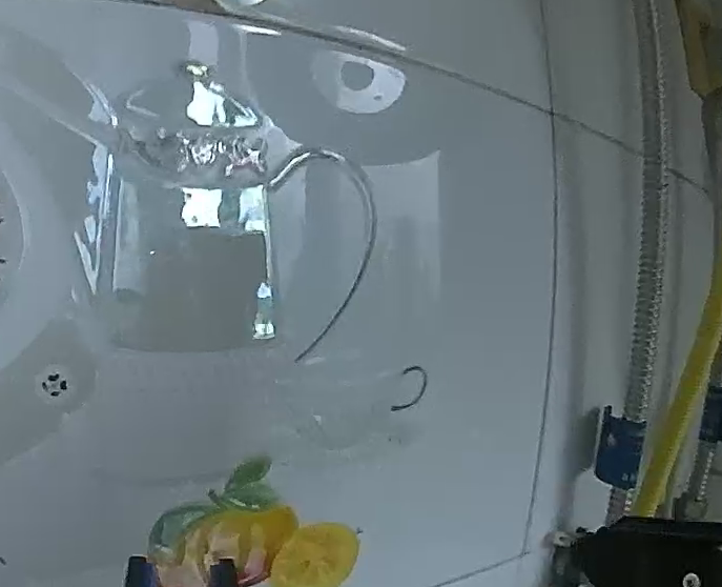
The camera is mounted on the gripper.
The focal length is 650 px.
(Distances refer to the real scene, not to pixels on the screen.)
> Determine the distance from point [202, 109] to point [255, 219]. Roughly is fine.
4 cm
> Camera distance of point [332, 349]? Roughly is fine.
26 cm
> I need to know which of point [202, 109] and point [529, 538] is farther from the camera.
point [529, 538]
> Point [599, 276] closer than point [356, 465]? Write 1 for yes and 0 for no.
0
